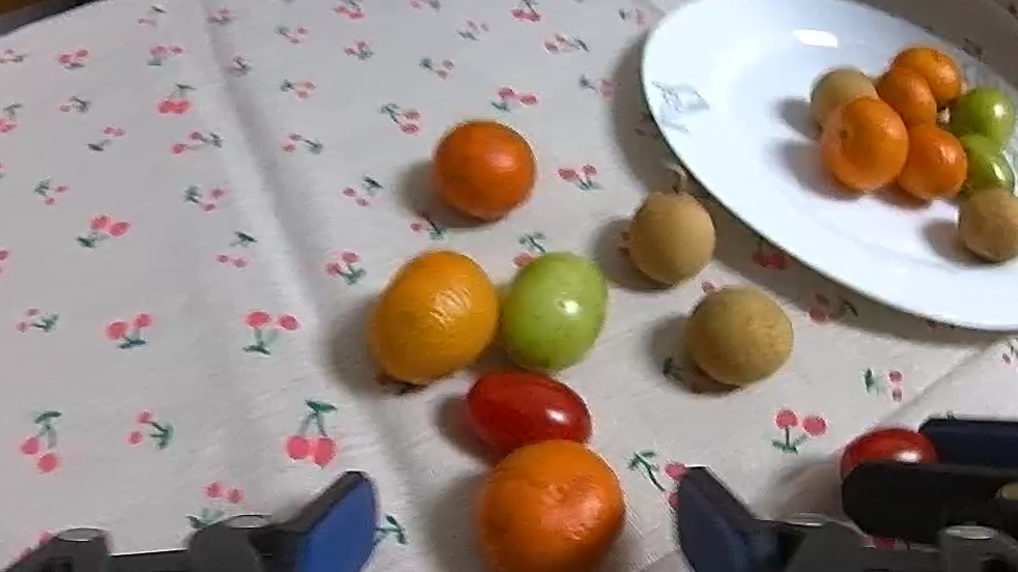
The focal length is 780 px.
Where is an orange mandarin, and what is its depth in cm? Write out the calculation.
Pixel: (550, 514)
Edges: (476, 532), (624, 498)
Size in pixels = sqrt((624 - 476)^2 + (532 - 498)^2) = 152 px
Real size ≈ 3.3 cm
Distance from the camera = focal length * real size / size in pixels = 780 * 3.3 / 152 = 16.9 cm
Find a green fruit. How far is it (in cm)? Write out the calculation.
Pixel: (556, 310)
Edges: (502, 297), (604, 325)
Size in pixels = sqrt((604 - 502)^2 + (325 - 297)^2) = 106 px
Real size ≈ 2.8 cm
Distance from the camera = focal length * real size / size in pixels = 780 * 2.8 / 106 = 20.6 cm
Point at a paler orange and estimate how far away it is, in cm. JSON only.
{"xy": [433, 315], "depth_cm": 18.7}
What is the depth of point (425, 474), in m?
0.185
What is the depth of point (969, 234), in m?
0.242
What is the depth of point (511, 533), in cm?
15.6
